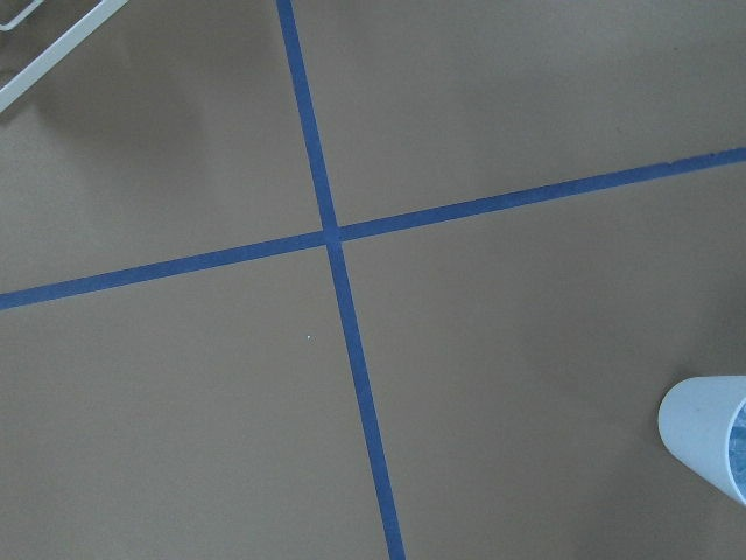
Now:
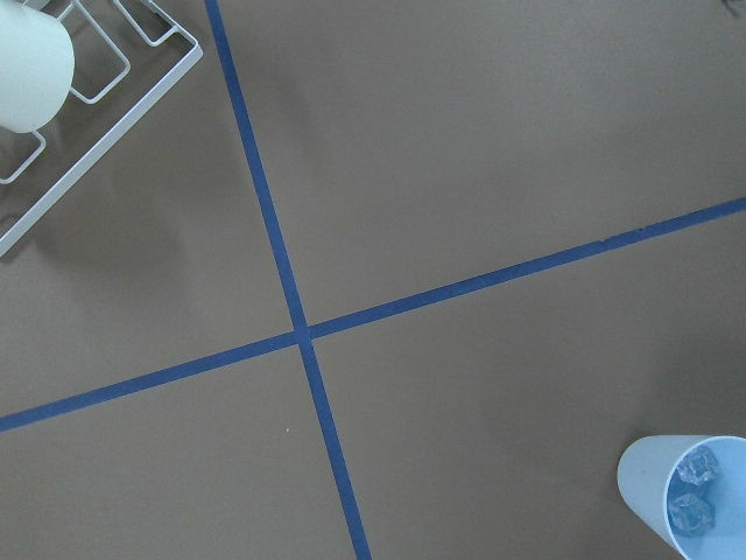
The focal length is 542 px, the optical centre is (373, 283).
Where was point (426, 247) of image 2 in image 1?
[476, 152]
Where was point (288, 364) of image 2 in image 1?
[314, 266]
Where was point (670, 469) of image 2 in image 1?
[735, 406]
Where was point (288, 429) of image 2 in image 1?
[308, 336]
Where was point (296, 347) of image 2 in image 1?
[324, 248]
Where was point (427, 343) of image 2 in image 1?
[467, 257]
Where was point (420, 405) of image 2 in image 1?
[453, 323]
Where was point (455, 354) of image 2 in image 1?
[497, 271]
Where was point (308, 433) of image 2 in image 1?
[330, 342]
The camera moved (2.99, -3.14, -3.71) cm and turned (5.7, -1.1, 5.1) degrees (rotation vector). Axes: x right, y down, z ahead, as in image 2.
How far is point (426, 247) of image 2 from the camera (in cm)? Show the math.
Match in image 1: (476, 152)
Lens distortion: small
Corrected for the turn = (476, 152) rotated by (-5.7, 1.1, -5.1) degrees = (475, 199)
Disparity in x = 475 - 426 = 49 px
Pixels from centre = 475 - 373 = 102 px
Depth = (focal length × move right - pixels from centre × move ahead) / disparity = (542 × 2.99 - 102 × (-3.71)) / 49 = (1620.58 - (-378.42)) / 49 = 1999 / 49 = 40.8 cm
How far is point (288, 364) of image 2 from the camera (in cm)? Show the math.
Match in image 1: (314, 266)
Lens distortion: small
Corrected for the turn = (314, 266) rotated by (-5.7, 1.1, -5.1) degrees = (326, 325)
Disparity in y = 325 - 364 = -39 px
Pixels from centre = 325 - 283 = 42 px
Depth = (focal length × move down - pixels from centre × move ahead) / disparity = (542 × (-3.14) - 42 × (-3.71)) / (-39) = (-1701.88 - (-155.82)) / (-39) = -1546.06 / (-39) = 39.6 cm
